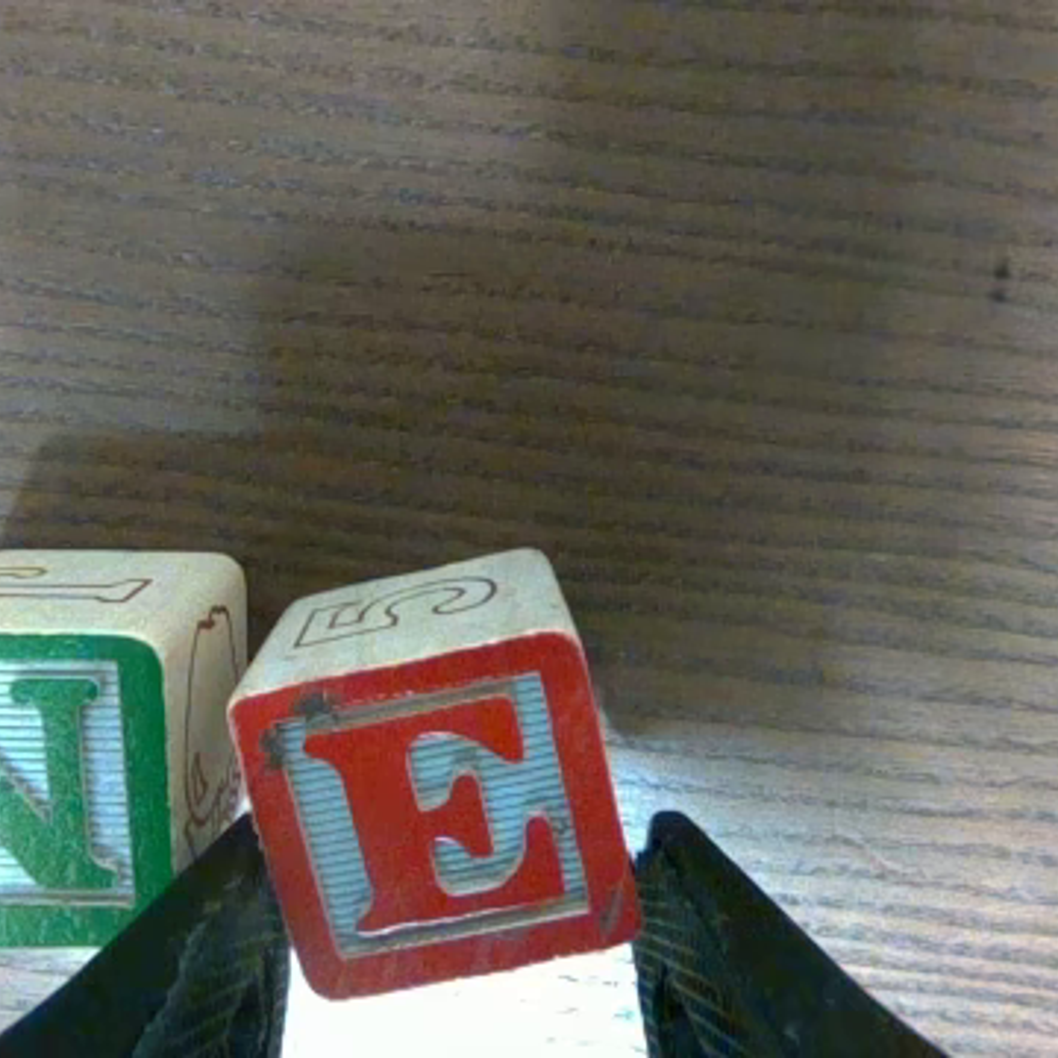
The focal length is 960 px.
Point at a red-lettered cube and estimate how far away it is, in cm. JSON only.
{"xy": [418, 733], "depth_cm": 8.0}
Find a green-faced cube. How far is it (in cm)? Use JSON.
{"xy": [24, 689], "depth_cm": 7.9}
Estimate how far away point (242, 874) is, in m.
0.081
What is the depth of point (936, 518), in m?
0.106
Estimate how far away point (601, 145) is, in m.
0.098
